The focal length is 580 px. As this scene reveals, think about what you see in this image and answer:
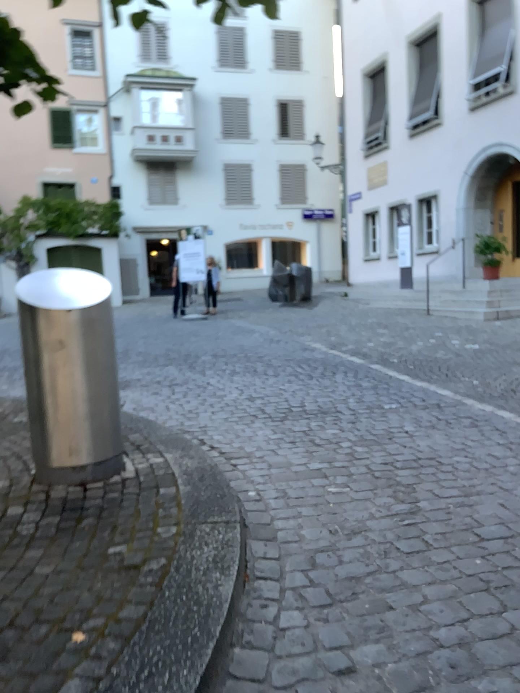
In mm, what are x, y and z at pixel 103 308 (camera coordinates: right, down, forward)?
(-866, -168, 3242)

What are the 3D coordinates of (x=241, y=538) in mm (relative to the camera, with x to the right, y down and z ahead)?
(-79, 885, 2586)

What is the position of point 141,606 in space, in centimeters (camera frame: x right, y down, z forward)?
(-41, 93, 203)

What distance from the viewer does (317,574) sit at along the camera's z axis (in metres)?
2.41

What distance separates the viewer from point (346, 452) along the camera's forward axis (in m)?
4.00

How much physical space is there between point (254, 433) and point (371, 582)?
2.16 m

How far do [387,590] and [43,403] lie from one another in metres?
1.94

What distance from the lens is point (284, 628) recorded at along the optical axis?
2.04 meters

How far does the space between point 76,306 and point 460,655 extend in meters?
2.34

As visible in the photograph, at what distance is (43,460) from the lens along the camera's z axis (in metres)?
3.12

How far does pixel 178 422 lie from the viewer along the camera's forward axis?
184 inches

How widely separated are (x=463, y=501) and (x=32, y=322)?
2.52 m

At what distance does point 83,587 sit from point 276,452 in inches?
77.8

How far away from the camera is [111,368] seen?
10.8 feet

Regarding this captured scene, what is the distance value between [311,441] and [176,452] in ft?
3.31

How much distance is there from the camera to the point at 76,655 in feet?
5.92

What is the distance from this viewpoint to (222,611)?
6.53 feet

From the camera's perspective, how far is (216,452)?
12.9 ft

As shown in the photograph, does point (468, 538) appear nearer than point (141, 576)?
No
